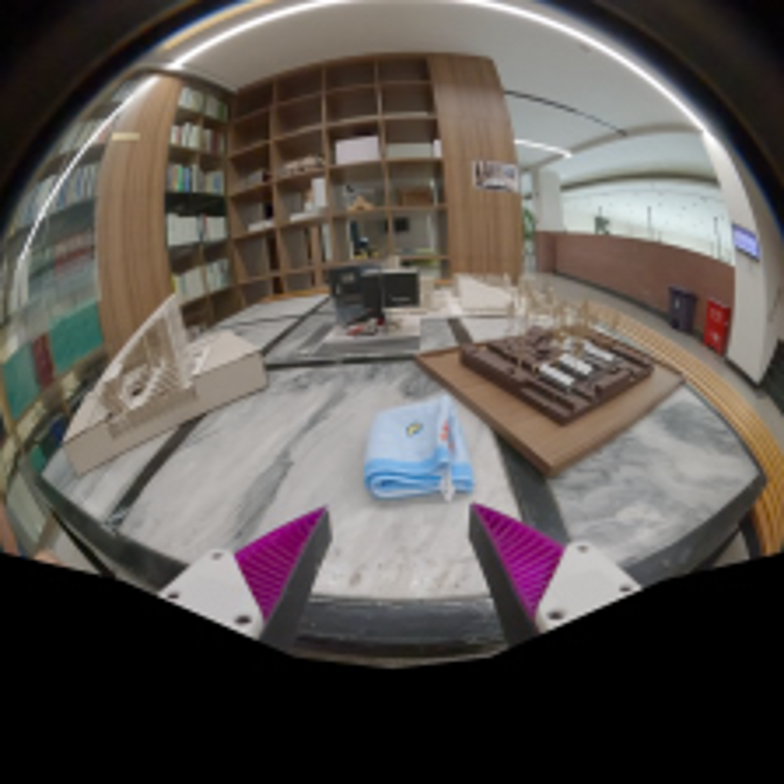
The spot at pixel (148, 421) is 0.038m above the tabletop.
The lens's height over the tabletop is 0.268m.
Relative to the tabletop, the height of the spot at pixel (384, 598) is 0.000m.
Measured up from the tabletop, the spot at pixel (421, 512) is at 0.000m.
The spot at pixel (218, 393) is 0.030m above the tabletop.
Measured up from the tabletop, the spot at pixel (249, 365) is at 0.061m.
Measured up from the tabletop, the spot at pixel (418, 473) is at 0.027m.
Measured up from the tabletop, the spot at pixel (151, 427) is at 0.023m.
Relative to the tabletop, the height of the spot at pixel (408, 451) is 0.033m.
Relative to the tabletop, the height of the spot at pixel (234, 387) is 0.029m.
